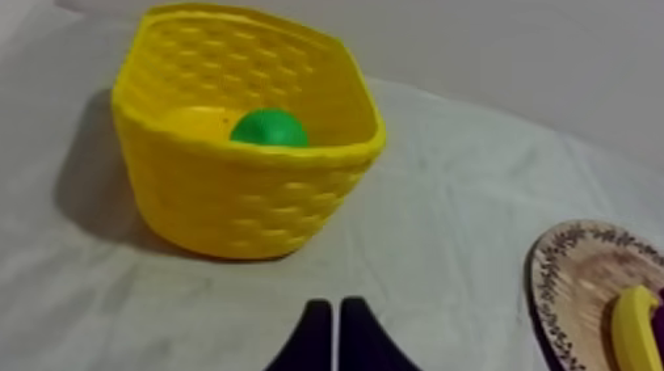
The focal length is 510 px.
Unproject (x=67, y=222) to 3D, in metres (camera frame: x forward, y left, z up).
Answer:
(0.348, 0.201, -0.026)

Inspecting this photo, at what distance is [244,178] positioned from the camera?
0.302m

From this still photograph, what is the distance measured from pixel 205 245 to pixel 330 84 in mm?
198

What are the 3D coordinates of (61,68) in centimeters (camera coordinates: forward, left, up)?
(50.9, 30.7, 13.7)

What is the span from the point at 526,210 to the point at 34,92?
1.806 ft

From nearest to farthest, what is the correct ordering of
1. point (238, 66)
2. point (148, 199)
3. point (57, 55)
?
point (148, 199), point (238, 66), point (57, 55)

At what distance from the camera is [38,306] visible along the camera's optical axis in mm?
286

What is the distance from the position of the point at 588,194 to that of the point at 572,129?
0.161 m

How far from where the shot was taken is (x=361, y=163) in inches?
12.96

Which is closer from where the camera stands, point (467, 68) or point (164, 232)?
point (164, 232)

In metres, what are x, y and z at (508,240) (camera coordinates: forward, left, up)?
(0.486, -0.177, -0.054)

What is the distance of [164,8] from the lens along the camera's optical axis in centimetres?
42.6

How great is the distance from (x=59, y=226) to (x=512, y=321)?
371mm

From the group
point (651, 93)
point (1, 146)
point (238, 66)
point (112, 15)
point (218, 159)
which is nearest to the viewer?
point (218, 159)

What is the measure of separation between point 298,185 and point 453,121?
1.292ft

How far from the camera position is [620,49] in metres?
0.652

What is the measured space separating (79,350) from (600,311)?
0.451m

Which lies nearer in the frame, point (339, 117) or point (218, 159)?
point (218, 159)

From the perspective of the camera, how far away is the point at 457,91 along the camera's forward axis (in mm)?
706

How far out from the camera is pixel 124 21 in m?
0.629

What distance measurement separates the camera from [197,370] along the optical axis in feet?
0.947

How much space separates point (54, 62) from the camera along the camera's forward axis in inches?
20.36

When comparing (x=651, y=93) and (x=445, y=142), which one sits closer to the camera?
(x=445, y=142)
